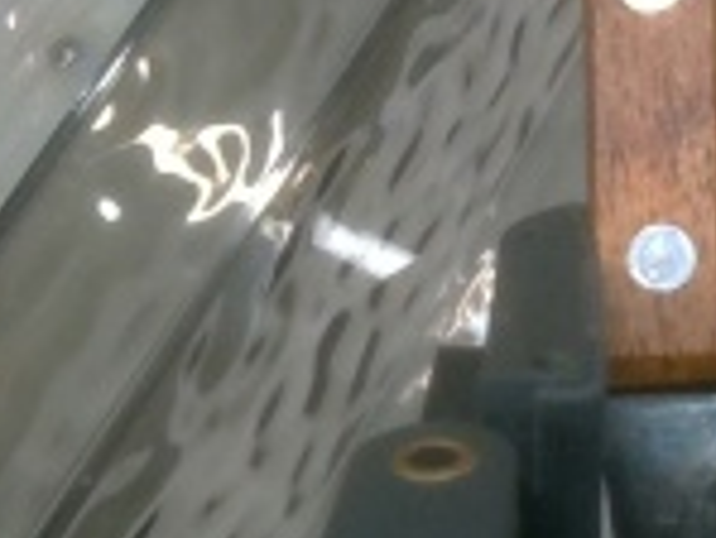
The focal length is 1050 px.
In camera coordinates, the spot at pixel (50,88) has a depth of 25.6 centimeters.
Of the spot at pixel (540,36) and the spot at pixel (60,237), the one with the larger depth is the spot at pixel (540,36).
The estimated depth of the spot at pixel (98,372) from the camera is 18.3 centimeters.
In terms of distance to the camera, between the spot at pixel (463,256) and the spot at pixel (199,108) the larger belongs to the spot at pixel (463,256).
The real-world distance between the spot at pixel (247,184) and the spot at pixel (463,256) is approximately 4.5 centimeters.
